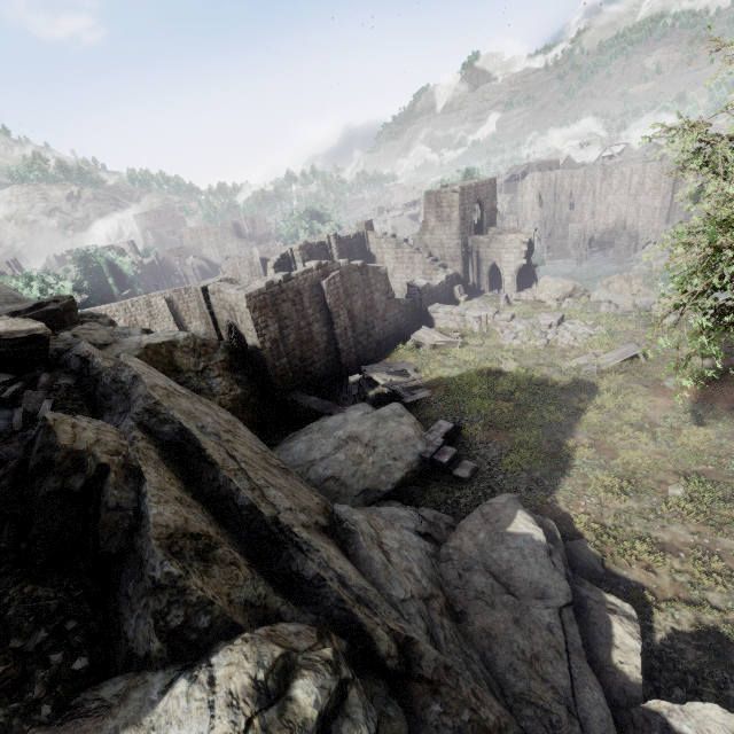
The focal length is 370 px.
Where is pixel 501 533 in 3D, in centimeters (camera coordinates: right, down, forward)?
(357, 442, 971)

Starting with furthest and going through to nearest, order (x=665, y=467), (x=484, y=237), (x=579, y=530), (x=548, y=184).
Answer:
(x=548, y=184) → (x=484, y=237) → (x=665, y=467) → (x=579, y=530)

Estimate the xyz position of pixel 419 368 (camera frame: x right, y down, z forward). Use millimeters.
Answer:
(3284, 108, 23094)

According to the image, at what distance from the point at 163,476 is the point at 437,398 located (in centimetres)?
1484

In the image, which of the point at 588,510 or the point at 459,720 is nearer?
the point at 459,720

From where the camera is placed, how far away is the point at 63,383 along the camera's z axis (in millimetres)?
10609

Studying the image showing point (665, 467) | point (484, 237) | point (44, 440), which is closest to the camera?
point (44, 440)

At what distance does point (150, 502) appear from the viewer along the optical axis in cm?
520

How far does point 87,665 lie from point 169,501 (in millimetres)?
1937

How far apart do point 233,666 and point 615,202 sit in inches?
2469

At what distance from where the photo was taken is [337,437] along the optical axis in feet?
49.7

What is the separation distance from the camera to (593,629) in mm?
7598

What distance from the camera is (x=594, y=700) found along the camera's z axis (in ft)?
20.4

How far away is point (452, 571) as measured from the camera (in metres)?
8.89

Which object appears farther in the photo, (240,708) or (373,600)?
(373,600)

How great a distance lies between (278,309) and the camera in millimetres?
19688

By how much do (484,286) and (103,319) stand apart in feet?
103

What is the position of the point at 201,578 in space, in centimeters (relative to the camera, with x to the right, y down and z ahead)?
(-212, 270, 469)

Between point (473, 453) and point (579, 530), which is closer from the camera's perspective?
point (579, 530)

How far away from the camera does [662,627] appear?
829 centimetres

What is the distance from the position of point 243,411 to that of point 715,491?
687 inches

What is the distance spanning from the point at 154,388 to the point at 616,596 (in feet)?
41.9

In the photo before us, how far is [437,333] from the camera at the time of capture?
1037 inches
